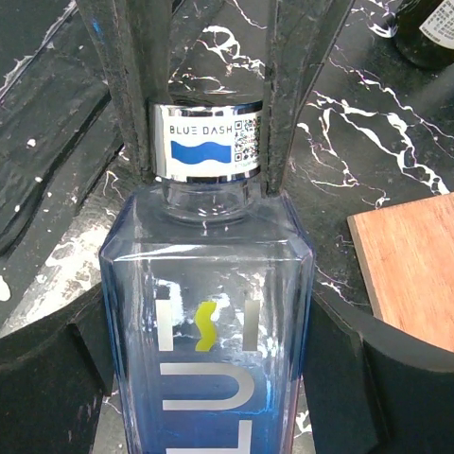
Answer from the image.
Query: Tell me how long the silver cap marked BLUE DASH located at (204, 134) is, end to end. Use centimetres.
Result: 2.9 centimetres
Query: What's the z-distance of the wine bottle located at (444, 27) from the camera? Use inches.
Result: 12.6 inches
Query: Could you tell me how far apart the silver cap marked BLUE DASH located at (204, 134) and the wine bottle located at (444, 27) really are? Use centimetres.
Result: 31.1 centimetres
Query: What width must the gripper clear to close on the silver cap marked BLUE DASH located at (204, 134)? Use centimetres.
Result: 2.0 centimetres
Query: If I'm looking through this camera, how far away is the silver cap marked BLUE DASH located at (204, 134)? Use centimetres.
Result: 10.8 centimetres
